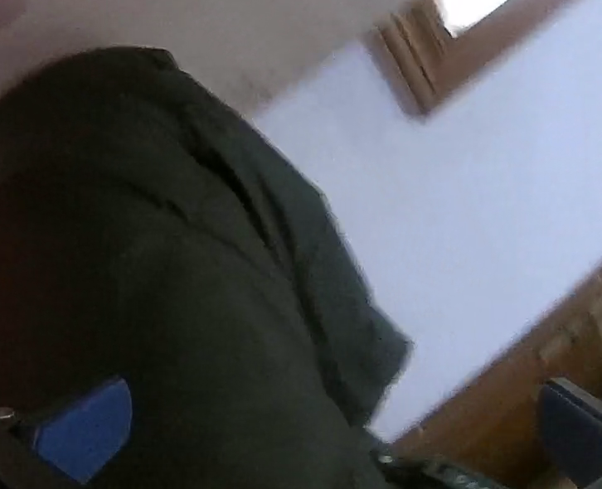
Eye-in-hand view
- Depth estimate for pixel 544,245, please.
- about 78.1 cm
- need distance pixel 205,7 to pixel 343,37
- about 13.6 cm
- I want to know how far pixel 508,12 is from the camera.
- about 59.3 cm
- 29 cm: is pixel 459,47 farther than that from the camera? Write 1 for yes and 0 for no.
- 1
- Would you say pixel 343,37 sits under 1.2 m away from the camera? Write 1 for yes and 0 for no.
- 1
